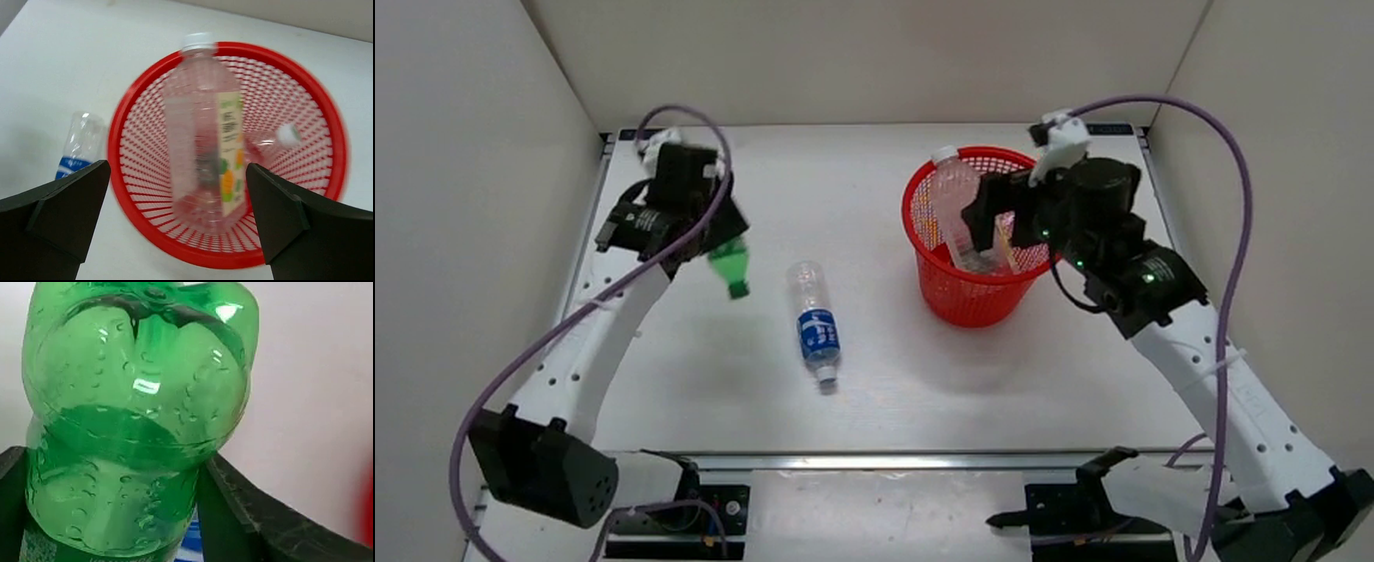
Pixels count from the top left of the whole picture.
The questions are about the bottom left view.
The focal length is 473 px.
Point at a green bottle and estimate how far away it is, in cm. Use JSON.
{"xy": [133, 438], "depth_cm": 11.4}
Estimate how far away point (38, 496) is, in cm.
13.1
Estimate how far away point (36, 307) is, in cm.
12.5
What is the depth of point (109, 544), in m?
0.128
